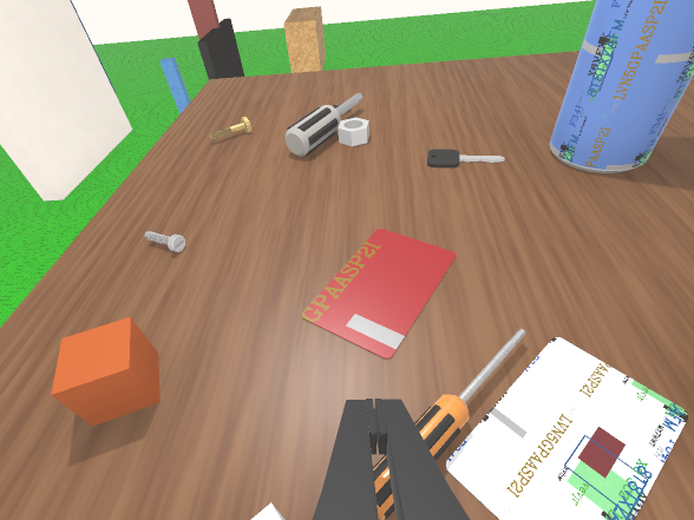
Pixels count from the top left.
Question: Closer to the TCP: the screwdriver seen at column 438, row 427 or the key seen at column 454, row 158?
Answer: screwdriver

Question: Is the fingertip distance to the block seen at column 107, row 372 shorter than 5.7 centimeters?
Answer: no

Question: Does the can seen at column 632, row 79 appear on the right-hand side relative to the gripper?
Answer: yes

Question: Is the card seen at column 569, row 455 to the gripper's left or to its right?
Answer: right

Question: Tell me whether the jaws would still fall short of the nut seen at column 353, row 135 once pushed 54 centimeters along their axis.
Answer: no

Question: Fingertips to the bolt seen at column 172, row 242: how far? (Unit: centimetres) Digits only.
Answer: 17.9

Question: Does the TCP fall short of the can seen at column 632, row 79 after 10 centimeters along its heading?
Answer: yes

Question: The card seen at column 380, row 291, point column 665, row 434: which is nearer to the fingertips?
Answer: card seen at column 380, row 291

